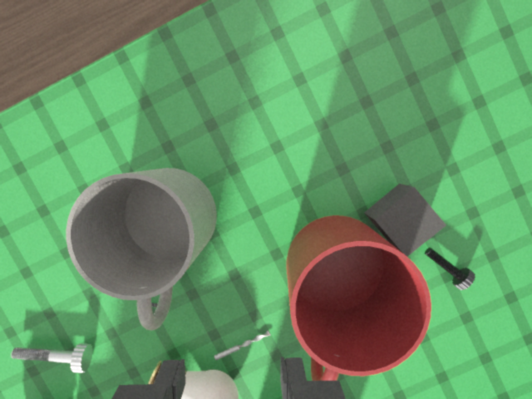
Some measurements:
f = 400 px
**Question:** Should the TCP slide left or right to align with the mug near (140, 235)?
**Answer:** With respect to the fingers, the mug near (140, 235) is located on the left.

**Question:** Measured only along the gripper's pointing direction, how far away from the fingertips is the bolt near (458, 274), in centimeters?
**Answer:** In the gripper's forward direction, the gap from the tips to the bolt near (458, 274) measures 17.7 cm.

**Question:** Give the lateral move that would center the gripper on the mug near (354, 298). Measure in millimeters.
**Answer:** The sideways correction needed to align the end effector with the mug near (354, 298) is 97 mm right.

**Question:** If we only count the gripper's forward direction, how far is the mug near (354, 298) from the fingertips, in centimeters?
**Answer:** Measured along the approach axis, the fingertips are short of the mug near (354, 298) by 19.0 cm.

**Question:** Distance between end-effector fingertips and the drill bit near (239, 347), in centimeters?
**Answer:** The straight-line distance between the gripper tips and the drill bit near (239, 347) is 21.6 cm.

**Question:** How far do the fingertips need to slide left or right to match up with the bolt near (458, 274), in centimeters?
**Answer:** The side offset from the fingertips to the bolt near (458, 274) works out to 18.2 cm right.

